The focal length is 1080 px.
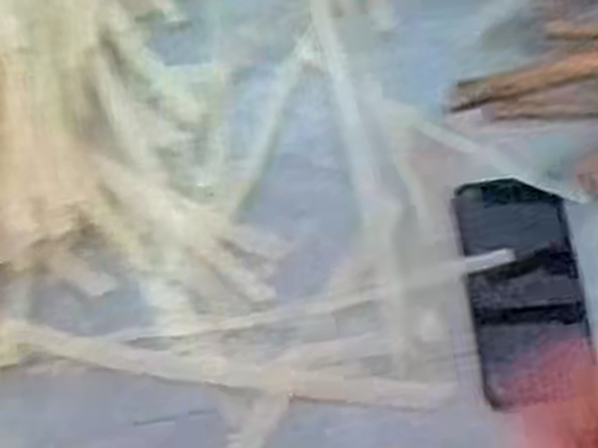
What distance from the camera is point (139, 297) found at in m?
0.746

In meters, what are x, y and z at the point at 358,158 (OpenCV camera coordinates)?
(0.041, -0.045, 0.751)

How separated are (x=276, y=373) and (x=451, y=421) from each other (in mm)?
119

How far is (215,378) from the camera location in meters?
0.719

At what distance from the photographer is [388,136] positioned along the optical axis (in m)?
0.789

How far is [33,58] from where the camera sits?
783mm

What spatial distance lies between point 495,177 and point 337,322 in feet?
0.505

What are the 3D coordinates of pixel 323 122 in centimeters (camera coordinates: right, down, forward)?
(1.8, -7.4, 79.1)

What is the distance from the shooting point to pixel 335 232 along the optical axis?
0.754 meters

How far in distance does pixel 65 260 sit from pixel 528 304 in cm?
31.5

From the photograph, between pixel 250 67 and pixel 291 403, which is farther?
pixel 250 67

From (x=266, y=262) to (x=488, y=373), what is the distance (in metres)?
0.169

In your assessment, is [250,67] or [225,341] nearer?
[225,341]

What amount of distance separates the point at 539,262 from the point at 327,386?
166 mm

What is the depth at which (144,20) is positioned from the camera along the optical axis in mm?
815

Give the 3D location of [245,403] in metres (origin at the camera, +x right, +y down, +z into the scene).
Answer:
(-0.034, 0.116, 0.712)

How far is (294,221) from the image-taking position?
30.06 inches

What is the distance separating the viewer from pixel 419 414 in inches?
27.72

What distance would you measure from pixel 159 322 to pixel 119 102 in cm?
17.1

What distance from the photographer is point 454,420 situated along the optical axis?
2.297 ft

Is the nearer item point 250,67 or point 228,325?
point 228,325
